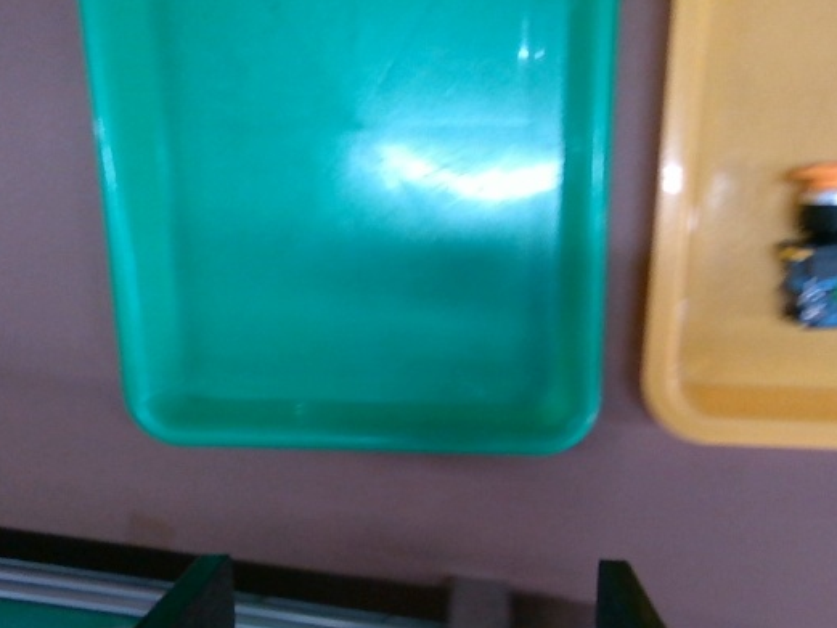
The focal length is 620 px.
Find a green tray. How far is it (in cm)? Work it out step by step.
Location: (352, 153)
Endpoints: (106, 207), (606, 207)
Span in pixels = 606 - 106 = 500 px
Physical span ≈ 24.9 cm
Distance = focal length · physical span / span in pixels = 620 · 24.9 / 500 = 30.9 cm
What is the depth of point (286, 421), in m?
0.341
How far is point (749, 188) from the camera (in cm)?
31.5
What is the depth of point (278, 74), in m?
0.316
